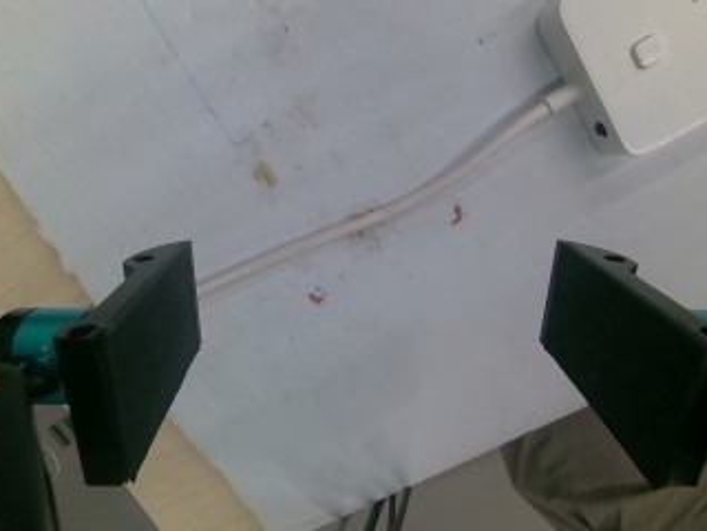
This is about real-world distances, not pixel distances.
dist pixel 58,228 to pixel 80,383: 27.2cm
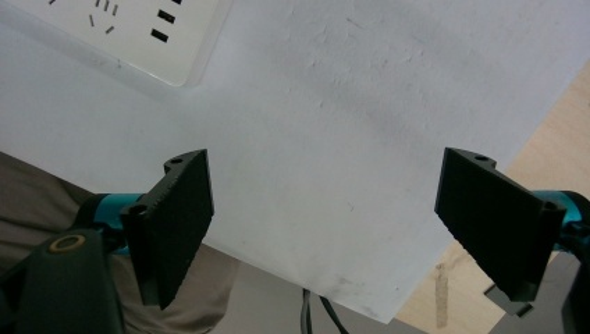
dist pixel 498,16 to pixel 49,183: 56.8cm
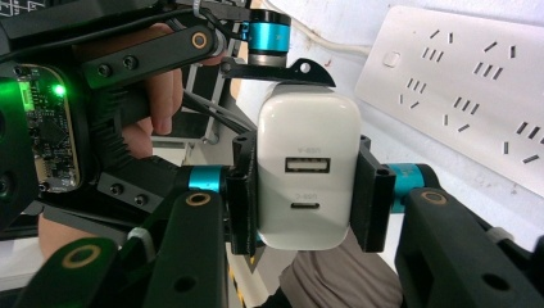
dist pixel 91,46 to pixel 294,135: 8.3cm
